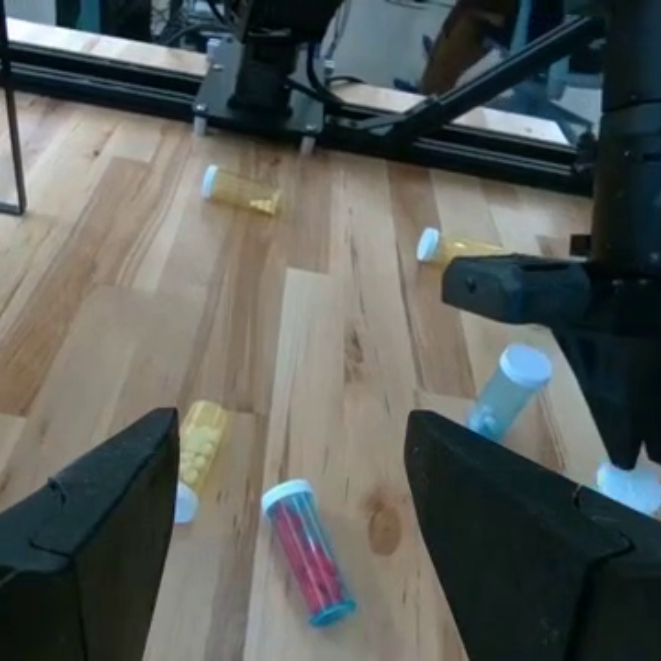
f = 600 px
**Side offset from my fingertips to the white cap near (526, 364)? Roughly is fine. Tell me briefly.**
14 cm to the right.

**What's the spacing between the jaw tips and the yellow bottle near (206, 419)? Roughly is fine. Tell me briefly.**
Close to 23 cm.

